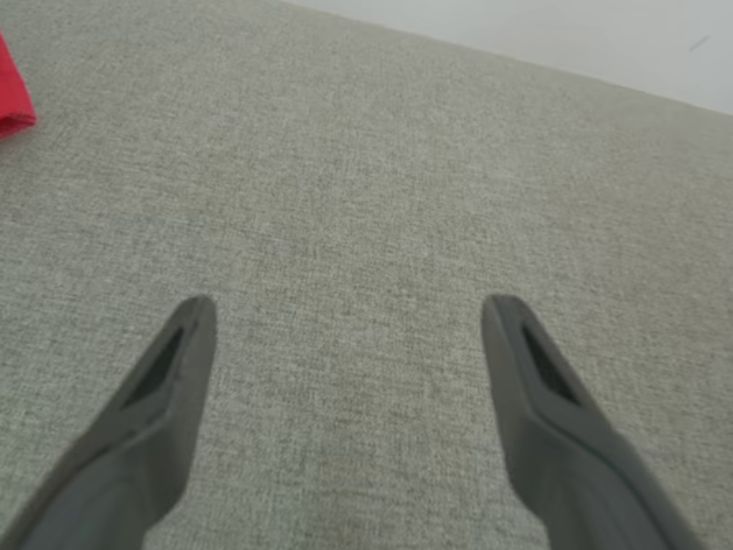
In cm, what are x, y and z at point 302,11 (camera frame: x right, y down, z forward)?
(-3.8, -15.3, 38.0)

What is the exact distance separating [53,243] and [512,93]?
0.795 feet

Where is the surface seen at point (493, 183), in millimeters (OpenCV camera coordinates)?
(49, -36, 267)

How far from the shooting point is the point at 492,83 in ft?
1.161

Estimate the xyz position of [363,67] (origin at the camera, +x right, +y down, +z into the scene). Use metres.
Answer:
(-0.002, -0.102, 0.326)

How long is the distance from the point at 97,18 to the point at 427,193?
183 millimetres

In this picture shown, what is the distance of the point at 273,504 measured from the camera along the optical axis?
0.159 metres

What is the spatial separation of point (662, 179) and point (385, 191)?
0.144 metres

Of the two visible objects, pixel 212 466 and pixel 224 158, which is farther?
pixel 224 158

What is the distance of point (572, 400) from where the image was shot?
0.087 meters

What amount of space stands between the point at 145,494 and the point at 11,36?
268 mm

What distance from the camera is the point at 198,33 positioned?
31.4cm

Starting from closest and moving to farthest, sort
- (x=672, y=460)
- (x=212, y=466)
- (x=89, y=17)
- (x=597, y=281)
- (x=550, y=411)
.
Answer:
(x=550, y=411)
(x=212, y=466)
(x=672, y=460)
(x=597, y=281)
(x=89, y=17)

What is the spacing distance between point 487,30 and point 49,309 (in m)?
0.471

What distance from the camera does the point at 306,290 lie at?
20.4cm

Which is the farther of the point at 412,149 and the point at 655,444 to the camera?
the point at 412,149

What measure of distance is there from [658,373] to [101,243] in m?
0.177

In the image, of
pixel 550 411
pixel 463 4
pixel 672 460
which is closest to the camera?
pixel 550 411

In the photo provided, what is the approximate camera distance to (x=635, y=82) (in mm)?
587

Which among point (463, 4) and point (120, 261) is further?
point (463, 4)

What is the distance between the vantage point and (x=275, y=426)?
17.2cm

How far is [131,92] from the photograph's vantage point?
10.23 inches

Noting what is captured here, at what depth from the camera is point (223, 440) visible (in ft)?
0.545
